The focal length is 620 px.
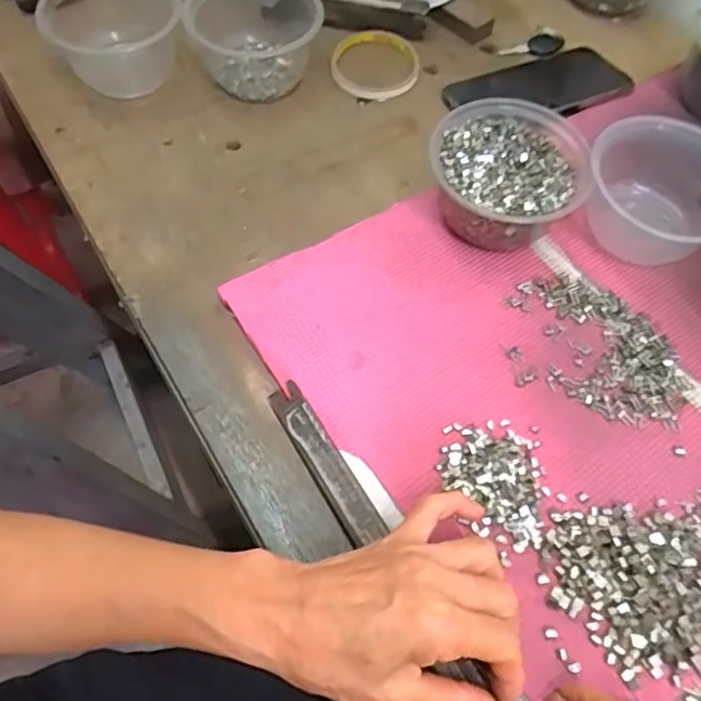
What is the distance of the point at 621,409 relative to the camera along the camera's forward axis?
16.09 inches

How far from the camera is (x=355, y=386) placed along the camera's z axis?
41.3cm

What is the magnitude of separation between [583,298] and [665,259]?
74 millimetres

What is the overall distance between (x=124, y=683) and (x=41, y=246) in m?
0.893

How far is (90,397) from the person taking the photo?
1146 mm

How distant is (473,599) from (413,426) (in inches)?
4.90

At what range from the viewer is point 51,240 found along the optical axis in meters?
1.196

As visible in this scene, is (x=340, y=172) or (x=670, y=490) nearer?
(x=670, y=490)

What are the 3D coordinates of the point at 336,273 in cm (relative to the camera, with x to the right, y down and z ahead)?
(-1.0, -5.6, 45.1)

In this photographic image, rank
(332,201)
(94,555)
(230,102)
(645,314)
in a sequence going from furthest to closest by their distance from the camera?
(230,102), (332,201), (645,314), (94,555)

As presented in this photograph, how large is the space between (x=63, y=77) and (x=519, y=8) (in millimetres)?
466

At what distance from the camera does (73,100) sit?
0.541 metres

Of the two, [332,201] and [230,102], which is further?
[230,102]

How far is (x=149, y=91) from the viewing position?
54.9 cm

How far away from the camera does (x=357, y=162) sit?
530 mm

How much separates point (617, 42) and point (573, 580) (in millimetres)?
548

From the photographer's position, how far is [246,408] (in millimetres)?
413

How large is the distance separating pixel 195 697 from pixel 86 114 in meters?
0.498

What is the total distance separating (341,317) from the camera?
17.04 inches

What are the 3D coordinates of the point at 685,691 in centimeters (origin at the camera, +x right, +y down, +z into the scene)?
(17.8, 18.1, 33.0)

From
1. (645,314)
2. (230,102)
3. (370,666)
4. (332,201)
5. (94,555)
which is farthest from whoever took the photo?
(230,102)

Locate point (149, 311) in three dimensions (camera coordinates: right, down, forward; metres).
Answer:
(-0.145, -0.029, 0.448)
